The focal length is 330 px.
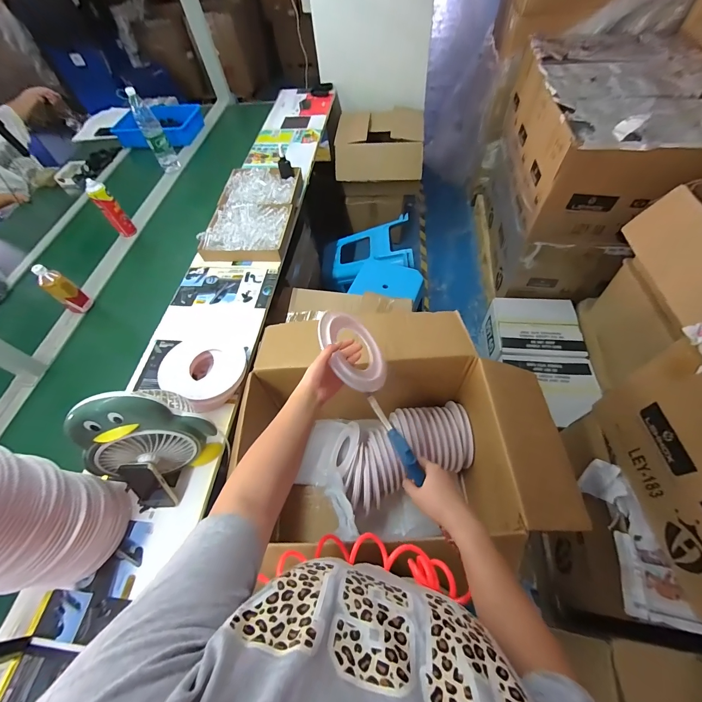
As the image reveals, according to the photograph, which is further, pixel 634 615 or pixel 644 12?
pixel 644 12

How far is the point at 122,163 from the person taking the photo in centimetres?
157.4

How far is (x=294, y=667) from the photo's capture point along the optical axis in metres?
0.229

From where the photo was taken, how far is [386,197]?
6.503 ft

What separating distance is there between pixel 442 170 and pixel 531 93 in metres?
1.117

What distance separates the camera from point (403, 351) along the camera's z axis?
0.908 meters

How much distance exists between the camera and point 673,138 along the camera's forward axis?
1.056m

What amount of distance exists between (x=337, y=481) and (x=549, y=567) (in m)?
0.908

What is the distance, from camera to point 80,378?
43.32 inches

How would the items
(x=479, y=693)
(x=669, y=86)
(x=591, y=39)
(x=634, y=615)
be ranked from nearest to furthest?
(x=479, y=693) < (x=634, y=615) < (x=669, y=86) < (x=591, y=39)

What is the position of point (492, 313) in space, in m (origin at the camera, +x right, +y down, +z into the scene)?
(0.719, -0.192, 1.663)

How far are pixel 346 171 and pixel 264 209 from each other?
80.0 centimetres

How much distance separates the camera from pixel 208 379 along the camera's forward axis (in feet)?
2.892

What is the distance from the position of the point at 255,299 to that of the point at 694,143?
1476 mm

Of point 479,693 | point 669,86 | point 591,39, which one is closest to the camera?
point 479,693

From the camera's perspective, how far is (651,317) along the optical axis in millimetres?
1173

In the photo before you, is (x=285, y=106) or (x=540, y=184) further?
(x=285, y=106)

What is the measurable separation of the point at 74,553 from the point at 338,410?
2.503 feet

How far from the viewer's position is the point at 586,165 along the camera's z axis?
1163 mm

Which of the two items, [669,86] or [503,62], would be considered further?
[503,62]

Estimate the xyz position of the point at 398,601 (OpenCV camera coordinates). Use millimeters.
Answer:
(45, 240, 315)

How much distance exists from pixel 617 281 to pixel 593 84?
2.618 feet

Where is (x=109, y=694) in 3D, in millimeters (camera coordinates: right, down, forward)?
(-143, 203, 194)
